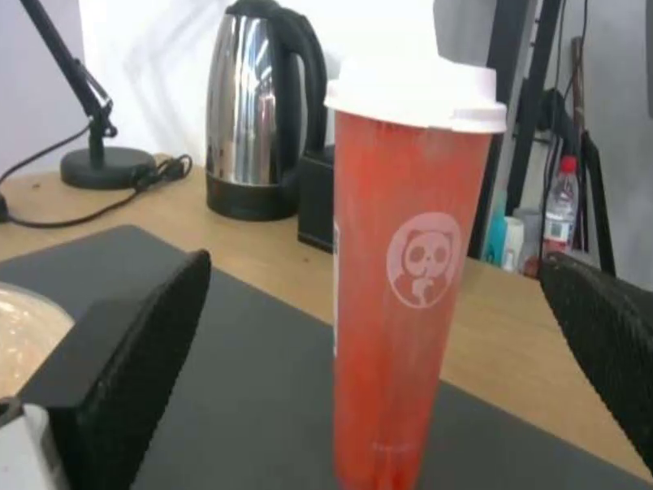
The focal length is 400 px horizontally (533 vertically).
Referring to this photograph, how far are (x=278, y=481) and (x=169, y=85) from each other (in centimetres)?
78.3

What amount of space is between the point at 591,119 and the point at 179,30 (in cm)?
227.7

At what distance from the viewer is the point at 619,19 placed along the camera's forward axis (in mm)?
2015

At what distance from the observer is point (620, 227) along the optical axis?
2.224 metres

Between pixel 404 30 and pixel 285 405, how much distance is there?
208mm

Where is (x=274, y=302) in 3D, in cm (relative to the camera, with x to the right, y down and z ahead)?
(-5.4, 4.5, 41.3)

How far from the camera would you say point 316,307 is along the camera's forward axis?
0.416 metres

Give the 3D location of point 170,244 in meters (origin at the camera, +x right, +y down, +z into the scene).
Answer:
(-0.199, -0.001, 0.511)

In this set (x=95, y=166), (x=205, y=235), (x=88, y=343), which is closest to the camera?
(x=88, y=343)

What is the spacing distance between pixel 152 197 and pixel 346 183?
538 mm

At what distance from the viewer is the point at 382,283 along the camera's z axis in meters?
0.187

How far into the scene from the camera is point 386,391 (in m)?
0.205

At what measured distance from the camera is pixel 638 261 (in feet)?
7.261

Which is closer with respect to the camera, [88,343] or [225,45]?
[88,343]

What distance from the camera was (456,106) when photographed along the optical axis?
0.158 m

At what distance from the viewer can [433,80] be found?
0.161 m

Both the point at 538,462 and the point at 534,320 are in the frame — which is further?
the point at 534,320

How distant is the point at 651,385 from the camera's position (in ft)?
0.263

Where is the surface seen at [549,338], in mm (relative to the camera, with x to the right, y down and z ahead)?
(239, 75, 410)

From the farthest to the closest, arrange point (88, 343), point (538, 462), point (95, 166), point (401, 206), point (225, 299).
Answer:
point (95, 166), point (225, 299), point (538, 462), point (401, 206), point (88, 343)

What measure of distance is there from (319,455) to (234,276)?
0.759 feet

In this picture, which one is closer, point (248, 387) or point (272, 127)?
point (248, 387)

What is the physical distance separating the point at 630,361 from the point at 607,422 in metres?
0.294
